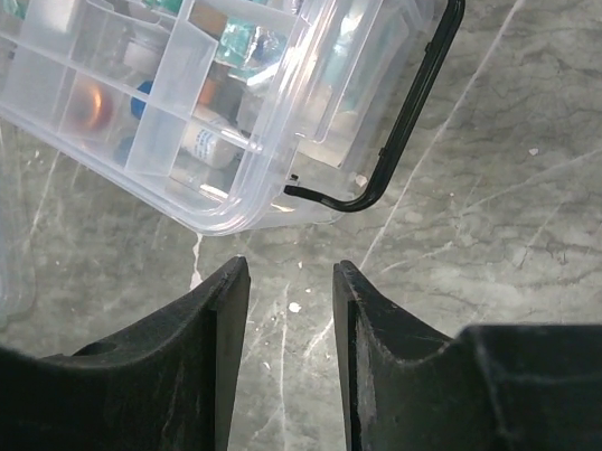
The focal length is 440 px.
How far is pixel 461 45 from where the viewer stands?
0.818 feet

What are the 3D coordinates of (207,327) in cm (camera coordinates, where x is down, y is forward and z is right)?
(2.2, 9.6, -2.0)

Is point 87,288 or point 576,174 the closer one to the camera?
point 576,174

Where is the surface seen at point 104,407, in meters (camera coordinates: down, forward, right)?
(0.021, 0.051, -0.022)

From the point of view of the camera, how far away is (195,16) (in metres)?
0.177

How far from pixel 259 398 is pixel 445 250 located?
6.46 inches

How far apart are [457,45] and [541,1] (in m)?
0.047

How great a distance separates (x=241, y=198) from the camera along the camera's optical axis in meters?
0.166

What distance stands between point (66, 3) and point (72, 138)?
0.070 meters

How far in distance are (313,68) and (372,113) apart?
0.124 meters

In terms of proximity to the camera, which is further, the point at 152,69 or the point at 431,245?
the point at 431,245

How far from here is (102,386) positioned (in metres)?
0.048

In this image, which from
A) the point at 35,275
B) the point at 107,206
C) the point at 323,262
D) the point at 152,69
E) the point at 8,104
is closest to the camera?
the point at 152,69

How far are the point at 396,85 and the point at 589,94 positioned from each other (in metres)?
0.102

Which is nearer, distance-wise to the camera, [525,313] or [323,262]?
[525,313]

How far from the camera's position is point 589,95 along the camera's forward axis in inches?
8.80

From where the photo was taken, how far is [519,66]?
0.237 metres

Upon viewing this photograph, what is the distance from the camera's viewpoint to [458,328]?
0.252 metres

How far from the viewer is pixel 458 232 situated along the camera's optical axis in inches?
9.91

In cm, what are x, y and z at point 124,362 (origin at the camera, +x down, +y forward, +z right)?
(1.9, 6.3, -2.5)

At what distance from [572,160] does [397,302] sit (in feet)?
0.405

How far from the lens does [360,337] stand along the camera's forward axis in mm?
85

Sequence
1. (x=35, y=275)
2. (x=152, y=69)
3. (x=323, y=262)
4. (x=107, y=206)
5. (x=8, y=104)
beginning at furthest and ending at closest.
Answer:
1. (x=35, y=275)
2. (x=107, y=206)
3. (x=323, y=262)
4. (x=8, y=104)
5. (x=152, y=69)
